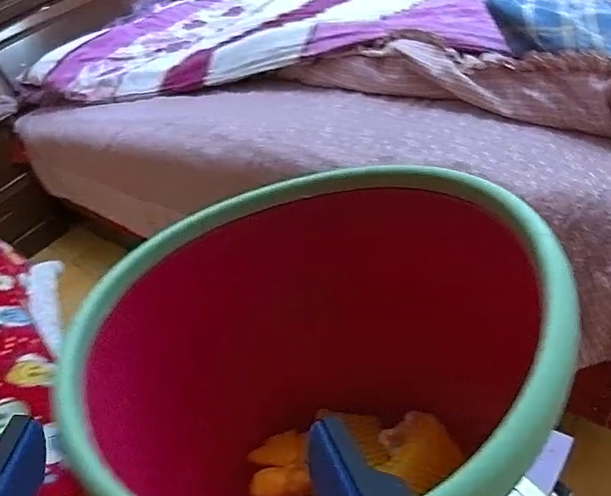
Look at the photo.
Tell me the distance between the surface at (379, 321) and the surface at (167, 337). Reply in plain English.
Answer:
The surface at (379, 321) and the surface at (167, 337) sit about 14.6 cm from each other.
From the camera's viewpoint, is the surface at (255, 215) closer in than the surface at (478, 97)?
Answer:
Yes.
If I'm looking through this camera, how far away is the surface at (258, 322)? Reply in plain English.
Answer:
The picture puts the surface at (258, 322) at a depth of 35.7 cm.
I need to know which of the surface at (432, 132) and the surface at (58, 249) is farther from the camera. Reply in plain English.
Answer:
Measured from the camera, the farther of the surface at (432, 132) and the surface at (58, 249) is the surface at (58, 249).
Tell me the distance between the camera and the surface at (167, 337). Reply in plain English.
Answer:
Measured from the camera, the surface at (167, 337) is 30.9 cm away.
Can you tell if the surface at (379, 321) is more than 60 cm away from the camera?
Answer:
No.
